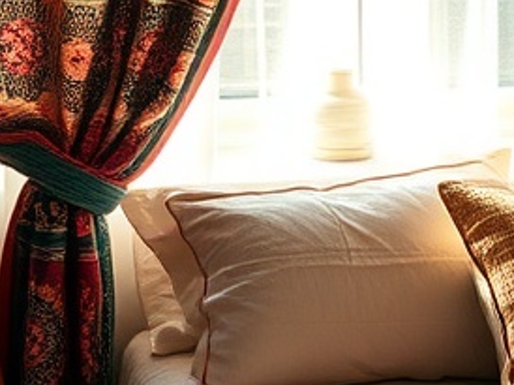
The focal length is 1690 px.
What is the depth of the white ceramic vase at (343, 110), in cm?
313.1
